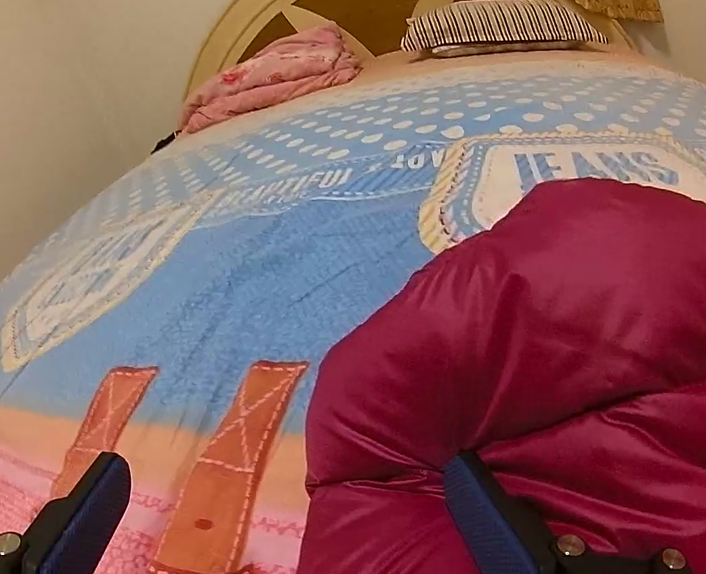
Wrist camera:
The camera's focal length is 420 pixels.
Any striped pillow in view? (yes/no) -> yes
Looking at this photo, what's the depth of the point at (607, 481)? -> About 7.8 cm.
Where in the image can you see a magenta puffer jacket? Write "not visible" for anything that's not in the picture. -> (587, 388)
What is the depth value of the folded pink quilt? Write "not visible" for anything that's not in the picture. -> I'd estimate 111.0 cm.
